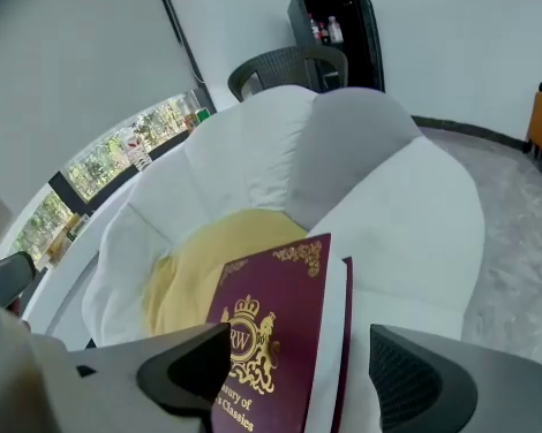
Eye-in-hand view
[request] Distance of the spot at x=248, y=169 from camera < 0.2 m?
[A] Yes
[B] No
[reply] B
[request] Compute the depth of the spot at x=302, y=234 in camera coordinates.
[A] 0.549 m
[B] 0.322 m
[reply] B
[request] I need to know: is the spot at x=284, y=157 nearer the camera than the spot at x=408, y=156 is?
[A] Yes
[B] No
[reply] B
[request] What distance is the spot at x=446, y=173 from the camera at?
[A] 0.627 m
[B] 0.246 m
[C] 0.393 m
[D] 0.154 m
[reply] D
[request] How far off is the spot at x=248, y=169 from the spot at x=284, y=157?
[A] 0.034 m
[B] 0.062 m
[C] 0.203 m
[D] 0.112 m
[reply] D
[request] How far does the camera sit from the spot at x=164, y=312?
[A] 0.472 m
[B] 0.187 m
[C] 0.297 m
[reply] C
